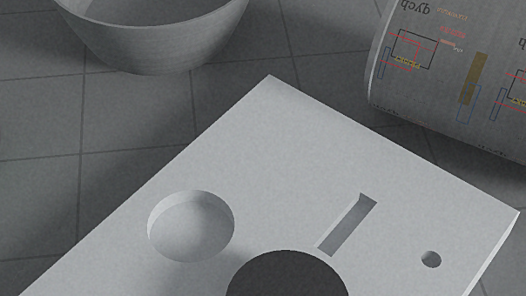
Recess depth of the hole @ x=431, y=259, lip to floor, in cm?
0.6
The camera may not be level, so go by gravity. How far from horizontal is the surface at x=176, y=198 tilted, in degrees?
89
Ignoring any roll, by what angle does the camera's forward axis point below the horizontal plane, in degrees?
50
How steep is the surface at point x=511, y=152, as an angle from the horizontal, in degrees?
68
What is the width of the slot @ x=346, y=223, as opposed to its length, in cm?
0.9
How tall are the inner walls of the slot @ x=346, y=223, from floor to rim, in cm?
0.6
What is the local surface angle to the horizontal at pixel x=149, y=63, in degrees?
68
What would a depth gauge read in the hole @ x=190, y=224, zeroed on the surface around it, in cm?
0.8
